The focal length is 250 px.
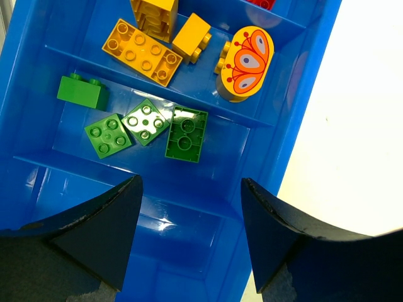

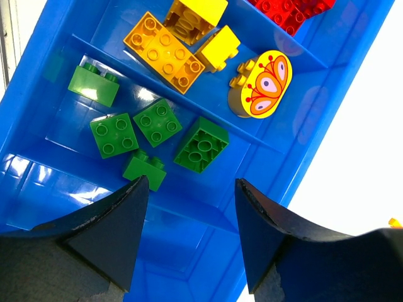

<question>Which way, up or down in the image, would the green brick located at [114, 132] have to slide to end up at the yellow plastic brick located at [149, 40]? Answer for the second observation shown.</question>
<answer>up</answer>
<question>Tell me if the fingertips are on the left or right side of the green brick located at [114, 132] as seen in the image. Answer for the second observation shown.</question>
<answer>right</answer>
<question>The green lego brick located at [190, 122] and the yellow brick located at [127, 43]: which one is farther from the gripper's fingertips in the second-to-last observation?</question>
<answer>the yellow brick</answer>
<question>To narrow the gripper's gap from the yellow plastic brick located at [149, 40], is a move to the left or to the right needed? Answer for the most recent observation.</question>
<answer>left</answer>
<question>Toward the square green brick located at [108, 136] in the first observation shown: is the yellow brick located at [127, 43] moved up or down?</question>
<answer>down</answer>
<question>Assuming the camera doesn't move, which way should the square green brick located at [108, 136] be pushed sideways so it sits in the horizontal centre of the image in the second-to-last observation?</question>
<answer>right</answer>
